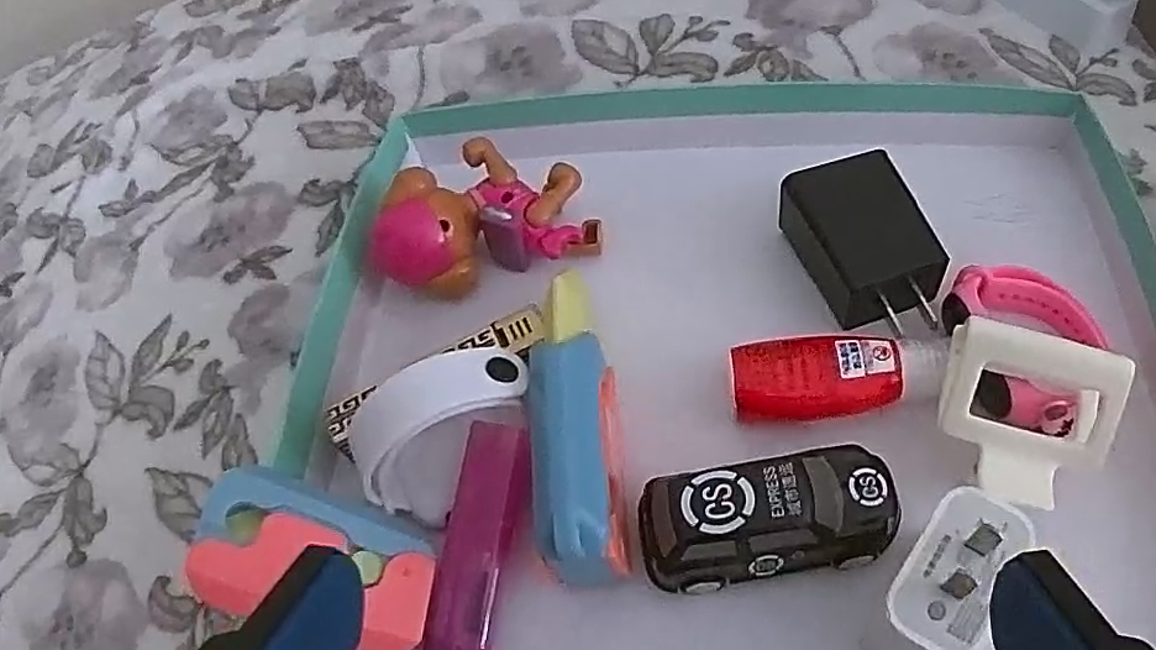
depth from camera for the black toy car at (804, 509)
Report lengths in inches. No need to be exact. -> 8 in
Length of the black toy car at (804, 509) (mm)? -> 72 mm
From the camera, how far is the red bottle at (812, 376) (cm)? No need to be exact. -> 22 cm
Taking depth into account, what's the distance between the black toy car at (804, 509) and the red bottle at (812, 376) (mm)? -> 45 mm
